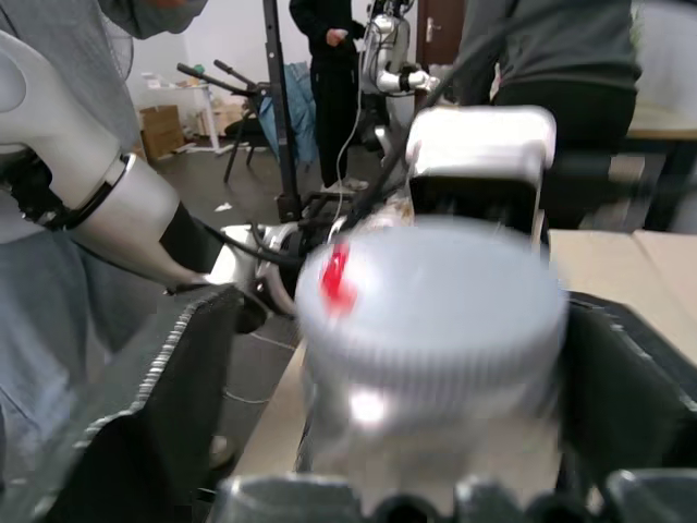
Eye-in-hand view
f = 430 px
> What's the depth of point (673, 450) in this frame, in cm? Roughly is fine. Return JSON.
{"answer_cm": 6}
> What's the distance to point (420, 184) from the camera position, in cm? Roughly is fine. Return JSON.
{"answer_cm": 13}
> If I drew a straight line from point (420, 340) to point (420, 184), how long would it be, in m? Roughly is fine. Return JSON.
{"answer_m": 0.07}
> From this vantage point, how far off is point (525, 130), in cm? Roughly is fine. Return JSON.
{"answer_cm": 12}
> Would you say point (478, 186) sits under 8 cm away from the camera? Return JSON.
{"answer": false}
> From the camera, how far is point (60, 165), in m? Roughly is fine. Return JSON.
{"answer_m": 0.24}
